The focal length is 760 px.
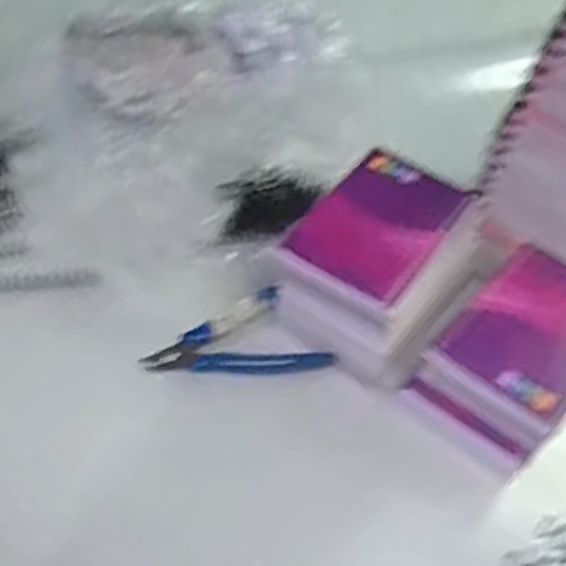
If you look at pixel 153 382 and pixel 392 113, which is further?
pixel 392 113

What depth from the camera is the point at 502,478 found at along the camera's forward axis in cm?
43.2

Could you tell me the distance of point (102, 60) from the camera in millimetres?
575

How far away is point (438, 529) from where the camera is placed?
424 mm

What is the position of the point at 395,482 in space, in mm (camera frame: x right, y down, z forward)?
(65, 117, 442)

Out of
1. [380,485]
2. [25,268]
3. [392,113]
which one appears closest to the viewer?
[380,485]

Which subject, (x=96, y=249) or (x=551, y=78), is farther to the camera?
(x=96, y=249)

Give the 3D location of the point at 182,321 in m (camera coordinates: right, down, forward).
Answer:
(-0.066, 0.026, 0.492)

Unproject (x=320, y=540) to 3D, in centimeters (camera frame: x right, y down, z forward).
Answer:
(2.1, 14.7, 42.6)

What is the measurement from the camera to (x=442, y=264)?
1.656 feet

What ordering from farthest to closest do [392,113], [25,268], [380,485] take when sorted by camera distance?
[392,113], [25,268], [380,485]

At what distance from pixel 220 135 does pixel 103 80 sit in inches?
3.80

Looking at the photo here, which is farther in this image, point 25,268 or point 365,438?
point 25,268

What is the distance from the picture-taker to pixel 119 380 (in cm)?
46.6

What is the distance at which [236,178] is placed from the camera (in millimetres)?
572

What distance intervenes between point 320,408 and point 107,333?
0.476 ft

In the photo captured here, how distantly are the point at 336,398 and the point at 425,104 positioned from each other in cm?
57.3

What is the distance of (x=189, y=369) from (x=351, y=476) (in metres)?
0.120

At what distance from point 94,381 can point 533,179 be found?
12.04 inches

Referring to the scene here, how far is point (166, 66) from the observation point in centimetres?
59.8

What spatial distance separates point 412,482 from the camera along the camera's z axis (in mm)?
441

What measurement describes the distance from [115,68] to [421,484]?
0.374 metres

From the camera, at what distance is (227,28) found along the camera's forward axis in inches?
24.13
